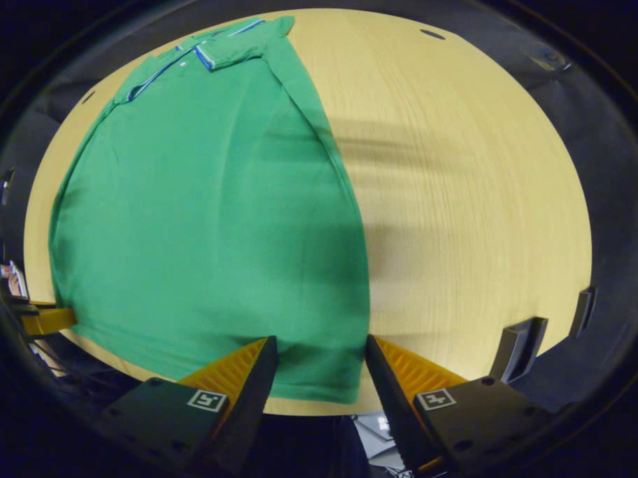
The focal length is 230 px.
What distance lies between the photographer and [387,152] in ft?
0.465

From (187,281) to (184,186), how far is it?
0.248 ft

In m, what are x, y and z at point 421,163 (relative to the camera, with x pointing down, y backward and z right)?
(-0.063, -0.141, 0.074)

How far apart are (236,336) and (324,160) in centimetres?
14.3

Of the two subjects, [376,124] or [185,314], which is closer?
[185,314]

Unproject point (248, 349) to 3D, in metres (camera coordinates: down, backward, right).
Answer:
(0.070, -0.107, -0.040)

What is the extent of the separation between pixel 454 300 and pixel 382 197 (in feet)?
0.311

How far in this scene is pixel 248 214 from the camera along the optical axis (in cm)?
13.4

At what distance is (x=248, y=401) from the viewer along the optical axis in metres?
0.064

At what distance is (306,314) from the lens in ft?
0.412

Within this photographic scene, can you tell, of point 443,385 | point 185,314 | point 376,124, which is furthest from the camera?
point 376,124

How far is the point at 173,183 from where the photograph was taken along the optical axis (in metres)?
0.136

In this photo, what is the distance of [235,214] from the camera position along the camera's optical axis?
134 millimetres

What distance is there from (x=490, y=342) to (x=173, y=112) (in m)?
0.364

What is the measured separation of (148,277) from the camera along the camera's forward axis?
0.126 meters

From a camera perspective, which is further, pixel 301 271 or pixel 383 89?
pixel 383 89

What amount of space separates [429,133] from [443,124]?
2.5cm

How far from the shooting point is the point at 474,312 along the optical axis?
0.415 ft

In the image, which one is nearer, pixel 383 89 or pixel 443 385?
pixel 443 385

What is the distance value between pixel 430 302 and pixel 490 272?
5.8 cm

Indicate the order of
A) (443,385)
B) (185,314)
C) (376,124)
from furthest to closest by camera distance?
(376,124) > (185,314) > (443,385)

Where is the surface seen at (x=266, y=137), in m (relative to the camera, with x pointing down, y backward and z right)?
(-0.083, -0.142, -0.037)

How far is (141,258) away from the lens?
128mm
